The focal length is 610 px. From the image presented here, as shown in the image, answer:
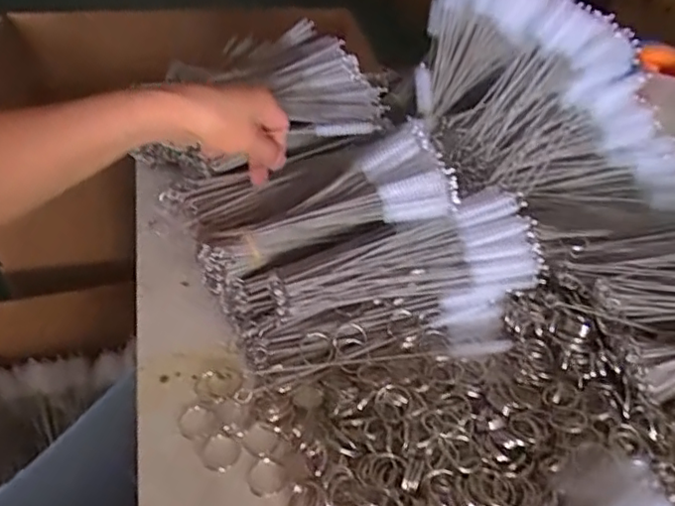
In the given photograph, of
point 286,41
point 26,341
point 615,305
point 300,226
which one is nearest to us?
point 615,305

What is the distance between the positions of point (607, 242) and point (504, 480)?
0.243 meters

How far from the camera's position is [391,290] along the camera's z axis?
0.464 meters

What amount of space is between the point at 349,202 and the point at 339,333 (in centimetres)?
10.5

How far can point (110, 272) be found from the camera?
35.01 inches

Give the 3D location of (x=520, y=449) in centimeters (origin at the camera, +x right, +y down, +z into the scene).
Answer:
(11.8, 12.7, 38.4)

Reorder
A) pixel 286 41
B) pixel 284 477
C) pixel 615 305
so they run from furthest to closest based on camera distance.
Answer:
pixel 286 41 > pixel 615 305 > pixel 284 477

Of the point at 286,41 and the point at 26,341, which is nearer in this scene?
the point at 286,41

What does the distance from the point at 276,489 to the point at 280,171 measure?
0.284m

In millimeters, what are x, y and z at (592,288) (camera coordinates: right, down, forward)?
(200, 28, 467)

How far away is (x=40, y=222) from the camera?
2.892ft

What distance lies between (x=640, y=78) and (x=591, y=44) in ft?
0.195

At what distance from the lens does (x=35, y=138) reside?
45.3 centimetres

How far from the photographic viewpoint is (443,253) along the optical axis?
1.532 feet

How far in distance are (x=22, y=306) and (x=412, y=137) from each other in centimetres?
65.6

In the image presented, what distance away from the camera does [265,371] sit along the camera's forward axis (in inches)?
16.94

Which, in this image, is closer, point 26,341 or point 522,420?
point 522,420

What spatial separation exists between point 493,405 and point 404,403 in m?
0.062

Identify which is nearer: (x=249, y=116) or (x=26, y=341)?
(x=249, y=116)

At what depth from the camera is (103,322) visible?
2.928 ft

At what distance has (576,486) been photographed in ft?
1.177

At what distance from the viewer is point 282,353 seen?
442 mm

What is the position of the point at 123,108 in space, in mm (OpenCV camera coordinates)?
(-153, -104, 446)
